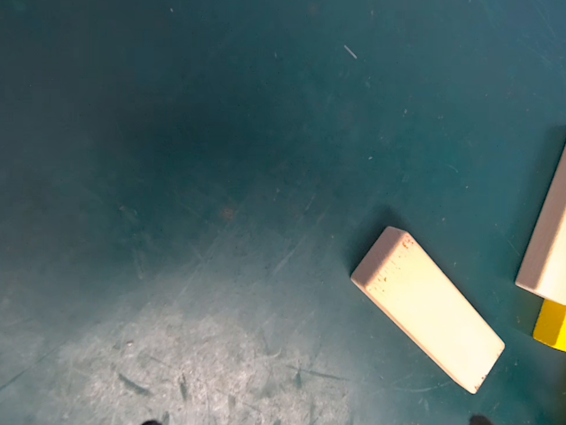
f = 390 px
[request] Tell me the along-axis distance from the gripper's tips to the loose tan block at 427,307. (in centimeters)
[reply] roughly 6.7 centimeters
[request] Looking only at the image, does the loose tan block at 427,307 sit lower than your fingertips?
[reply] no
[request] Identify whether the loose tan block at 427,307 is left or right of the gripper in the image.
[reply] right
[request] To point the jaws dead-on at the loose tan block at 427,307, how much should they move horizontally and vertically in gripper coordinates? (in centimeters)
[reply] right by 4.8 centimeters; down by 3.7 centimeters
